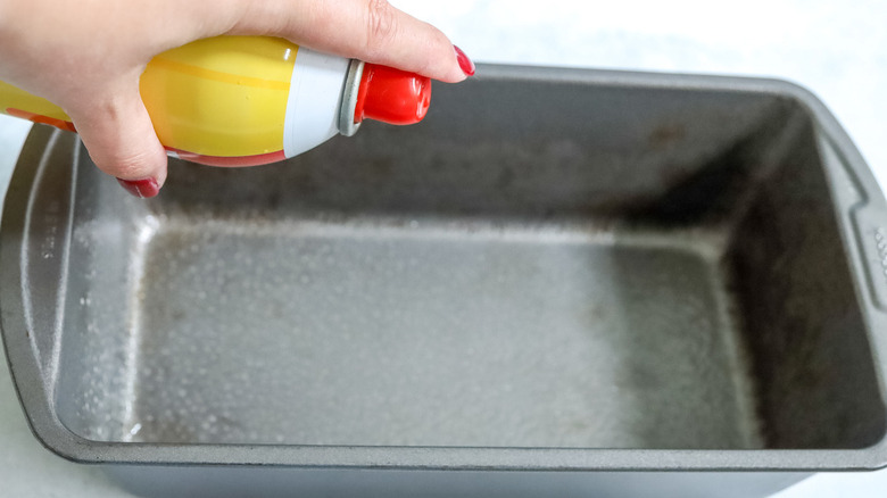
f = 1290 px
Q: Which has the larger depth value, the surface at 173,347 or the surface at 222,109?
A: surface at 173,347
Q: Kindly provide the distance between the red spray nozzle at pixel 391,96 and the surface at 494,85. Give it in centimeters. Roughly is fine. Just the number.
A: 12
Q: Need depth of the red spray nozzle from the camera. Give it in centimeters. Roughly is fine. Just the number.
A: 42
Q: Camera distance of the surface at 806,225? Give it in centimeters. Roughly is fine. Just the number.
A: 54
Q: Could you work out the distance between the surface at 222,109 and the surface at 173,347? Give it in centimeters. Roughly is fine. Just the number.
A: 17
